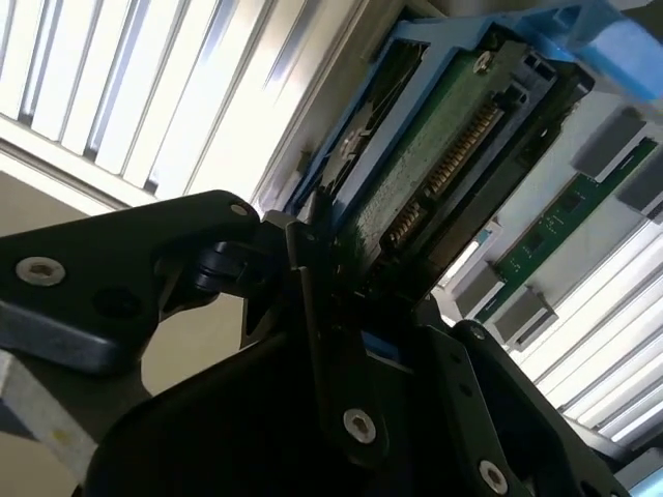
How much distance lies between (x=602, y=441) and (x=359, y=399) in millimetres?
383

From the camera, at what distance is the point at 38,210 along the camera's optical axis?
0.29 m

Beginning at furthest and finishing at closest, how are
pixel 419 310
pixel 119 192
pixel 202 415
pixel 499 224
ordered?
pixel 119 192
pixel 499 224
pixel 419 310
pixel 202 415

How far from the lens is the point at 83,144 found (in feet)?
0.86

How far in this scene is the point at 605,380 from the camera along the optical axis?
31.5cm

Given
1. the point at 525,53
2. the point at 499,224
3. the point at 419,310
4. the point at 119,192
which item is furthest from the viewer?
the point at 119,192

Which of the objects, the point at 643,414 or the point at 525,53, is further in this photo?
the point at 643,414

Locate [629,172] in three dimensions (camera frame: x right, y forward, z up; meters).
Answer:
(0.154, 0.209, 0.038)

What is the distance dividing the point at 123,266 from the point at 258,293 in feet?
0.13

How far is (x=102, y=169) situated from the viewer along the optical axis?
27.0 centimetres

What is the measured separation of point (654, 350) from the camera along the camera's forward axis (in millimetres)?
298

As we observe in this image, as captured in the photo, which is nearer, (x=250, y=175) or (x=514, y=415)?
(x=514, y=415)

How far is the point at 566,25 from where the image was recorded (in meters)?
0.09

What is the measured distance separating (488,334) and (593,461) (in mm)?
39

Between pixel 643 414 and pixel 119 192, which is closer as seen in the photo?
pixel 119 192

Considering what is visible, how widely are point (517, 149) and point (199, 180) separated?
0.22 m

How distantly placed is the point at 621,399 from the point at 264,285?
345mm

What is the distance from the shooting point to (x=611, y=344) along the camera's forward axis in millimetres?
299

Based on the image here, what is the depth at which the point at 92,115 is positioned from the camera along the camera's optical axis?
253 millimetres

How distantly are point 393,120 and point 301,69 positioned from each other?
4.73 inches

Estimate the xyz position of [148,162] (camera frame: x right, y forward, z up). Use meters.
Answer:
(-0.117, 0.264, 0.055)

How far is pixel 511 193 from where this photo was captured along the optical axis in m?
0.10

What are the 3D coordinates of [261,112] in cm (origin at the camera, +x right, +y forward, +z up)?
(-4.1, 24.3, 8.0)
